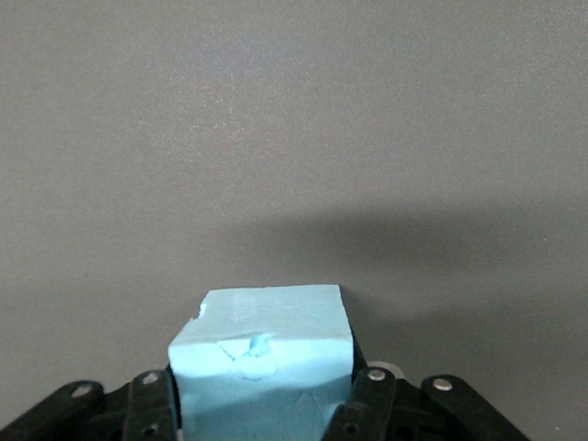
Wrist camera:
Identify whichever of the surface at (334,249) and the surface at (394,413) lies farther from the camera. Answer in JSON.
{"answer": "surface at (334,249)"}
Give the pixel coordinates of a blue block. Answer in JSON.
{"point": [262, 363]}
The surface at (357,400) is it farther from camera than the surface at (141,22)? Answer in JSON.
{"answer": false}
